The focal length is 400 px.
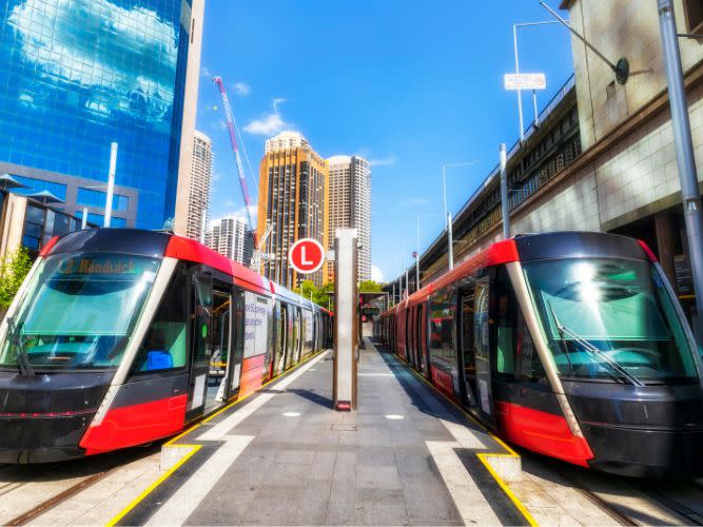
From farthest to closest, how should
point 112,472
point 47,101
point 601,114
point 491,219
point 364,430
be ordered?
1. point 47,101
2. point 491,219
3. point 601,114
4. point 364,430
5. point 112,472

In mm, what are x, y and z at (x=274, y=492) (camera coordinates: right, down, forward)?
(-846, 2513, 4389)

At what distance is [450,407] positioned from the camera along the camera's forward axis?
9.02 meters

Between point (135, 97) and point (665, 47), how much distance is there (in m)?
71.9

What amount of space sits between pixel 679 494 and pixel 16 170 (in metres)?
71.9

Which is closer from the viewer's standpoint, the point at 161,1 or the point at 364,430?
the point at 364,430

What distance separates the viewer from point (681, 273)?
40.7ft

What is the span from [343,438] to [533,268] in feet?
12.8

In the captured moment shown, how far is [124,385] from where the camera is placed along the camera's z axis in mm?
5226

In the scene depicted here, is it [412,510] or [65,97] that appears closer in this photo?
[412,510]

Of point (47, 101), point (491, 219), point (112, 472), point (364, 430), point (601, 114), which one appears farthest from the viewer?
point (47, 101)

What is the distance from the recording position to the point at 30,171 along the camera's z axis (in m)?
54.8

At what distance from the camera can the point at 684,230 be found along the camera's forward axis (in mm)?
12721

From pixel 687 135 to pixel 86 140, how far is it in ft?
233

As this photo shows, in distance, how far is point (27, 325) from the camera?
533cm

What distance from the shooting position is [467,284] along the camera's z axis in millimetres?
8262

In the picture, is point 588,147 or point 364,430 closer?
point 364,430

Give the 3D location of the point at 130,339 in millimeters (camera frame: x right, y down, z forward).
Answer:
(-3021, 1045, 5394)

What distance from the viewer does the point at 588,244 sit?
5.99 metres

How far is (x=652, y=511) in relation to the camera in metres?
4.49

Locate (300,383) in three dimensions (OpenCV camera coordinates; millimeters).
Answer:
(-1594, 3751, 12574)

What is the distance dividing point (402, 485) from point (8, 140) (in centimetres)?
7106

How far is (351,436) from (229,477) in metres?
2.25
